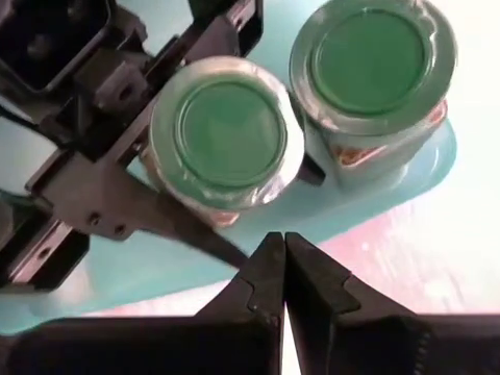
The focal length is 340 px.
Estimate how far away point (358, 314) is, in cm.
5.8
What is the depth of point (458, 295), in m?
0.172
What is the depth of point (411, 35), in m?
0.097
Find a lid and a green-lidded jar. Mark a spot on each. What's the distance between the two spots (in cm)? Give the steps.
Lid: at (374, 60), depth ~ 10.0 cm
Green-lidded jar: at (225, 151), depth ~ 11.0 cm
Gap in the image plane ~ 5.2 cm
Depth gap = 11.0 - 10.0 = 1.0 cm
Total distance = sqrt(gap in the image plane**2 + depth gap**2) = sqrt(5.2**2 + 1.0**2) = 5.3 cm
